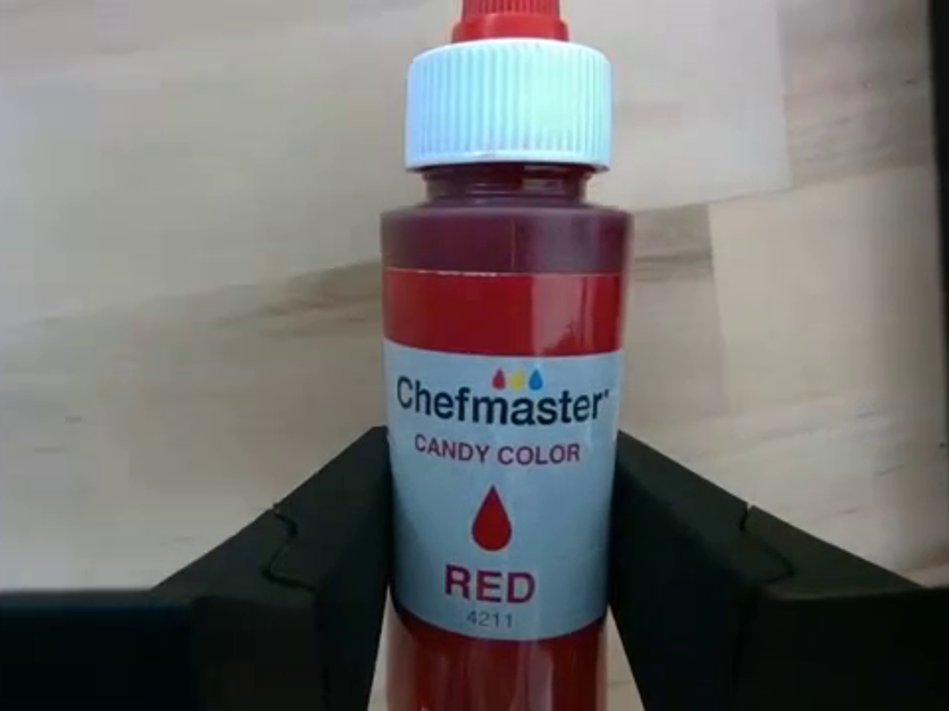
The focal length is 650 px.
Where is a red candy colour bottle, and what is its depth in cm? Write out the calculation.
Pixel: (505, 334)
Endpoints: (386, 355), (619, 355)
Size in the image = 619 - 386 = 233 px
True size ~ 3.3 cm
Distance = focal length * true size / size in the image = 650 * 3.3 / 233 = 9.2 cm
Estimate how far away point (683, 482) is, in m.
0.08
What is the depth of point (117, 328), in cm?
13.8
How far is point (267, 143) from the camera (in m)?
0.14
